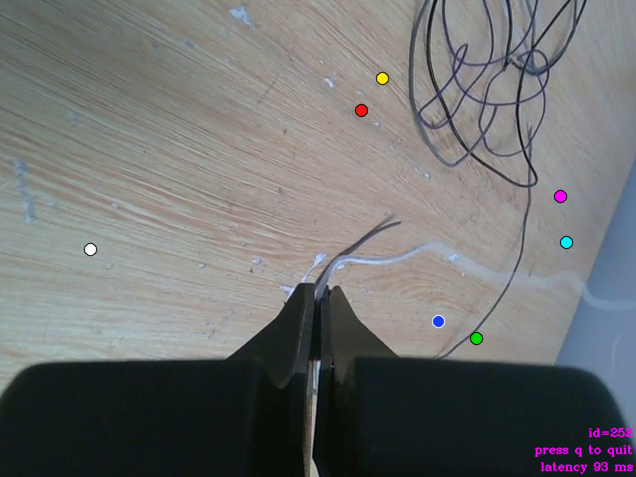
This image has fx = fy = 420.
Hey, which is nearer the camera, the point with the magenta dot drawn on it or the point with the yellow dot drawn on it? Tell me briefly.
the point with the yellow dot drawn on it
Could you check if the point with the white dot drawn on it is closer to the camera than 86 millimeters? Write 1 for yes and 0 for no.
0
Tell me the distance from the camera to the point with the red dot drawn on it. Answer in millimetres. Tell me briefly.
Estimated at 279 millimeters.
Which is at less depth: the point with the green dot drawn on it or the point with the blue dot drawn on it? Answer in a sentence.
The point with the blue dot drawn on it is in front.
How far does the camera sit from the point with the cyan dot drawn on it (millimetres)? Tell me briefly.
Its depth is about 644 millimeters.
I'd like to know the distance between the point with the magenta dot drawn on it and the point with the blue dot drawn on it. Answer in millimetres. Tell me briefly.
Approximately 289 millimeters.
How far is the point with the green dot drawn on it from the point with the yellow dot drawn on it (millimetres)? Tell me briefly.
Straight line: 357 millimeters.
